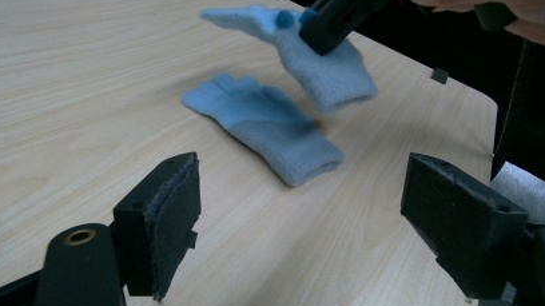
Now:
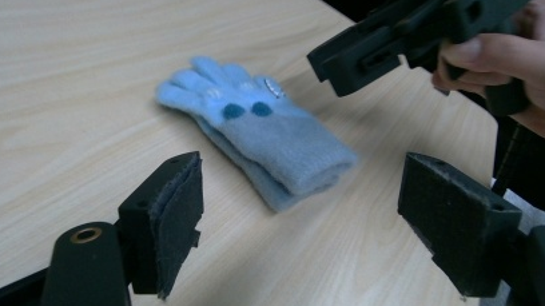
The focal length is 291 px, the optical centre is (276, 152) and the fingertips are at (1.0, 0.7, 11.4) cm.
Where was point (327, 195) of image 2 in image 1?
[336, 172]
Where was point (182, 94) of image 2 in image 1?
[201, 102]
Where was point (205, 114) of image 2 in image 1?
[222, 114]
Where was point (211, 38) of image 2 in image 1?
[221, 56]
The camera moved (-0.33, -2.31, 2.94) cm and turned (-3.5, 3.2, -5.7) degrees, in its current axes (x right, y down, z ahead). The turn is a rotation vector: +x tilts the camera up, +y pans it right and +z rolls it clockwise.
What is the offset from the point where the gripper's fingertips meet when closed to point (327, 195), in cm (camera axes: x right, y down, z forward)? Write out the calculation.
Same point in image 1: (336, 172)
Lens distortion: small
With the camera's turn undone = (336, 172) rotated by (3.5, -3.2, 5.7) degrees = (318, 159)
Shift in y = 159 − 195 = -36 px
Pixels from centre = 159 − 152 = 7 px
Depth = (focal length × move down − pixels from centre × move ahead) / shift = (291 × (-2.31) − 7 × 2.94) / (-36) = (-672.21 − 20.58) / (-36) = -692.79 / (-36) = 19.2 cm
Right of the camera = (x − centre x) × depth / focal length = (327 − 276) × 19.2 / 291 = 3.4 cm
Down from the camera = (y − centre y) × depth / focal length = (195 − 152) × 19.2 / 291 = 2.8 cm
Offset = (right, down, depth) − fingertips = (3.4, 2.8, 19.2) − (1.0, 0.7, 11.4) = (2.4, 2.1, 7.8) cm
Is that point where the fingertips would close? no
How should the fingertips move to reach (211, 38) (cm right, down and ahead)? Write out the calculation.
Same point in image 1: (221, 56)
Lens distortion: small
With the camera's turn undone = (221, 56) rotated by (3.5, -3.2, 5.7) degrees = (214, 29)
Shift in y = 29 − 38 = -9 px, too small to triangulate
Estimated depth ≈ 26.9 cm
Right of the camera = (x − centre x) × depth / focal length = (211 − 276) × 26.9 / 291 = -6.0 cm
Down from the camera = (y − centre y) × depth / focal length = (38 − 152) × 26.9 / 291 = -10.5 cm
Offset = (right, down, depth) − fingertips = (-6.0, -10.5, 26.9) − (1.0, 0.7, 11.4) = (-7.0, -11.2, 15.5) cm
Is that point where the fingertips would close? no
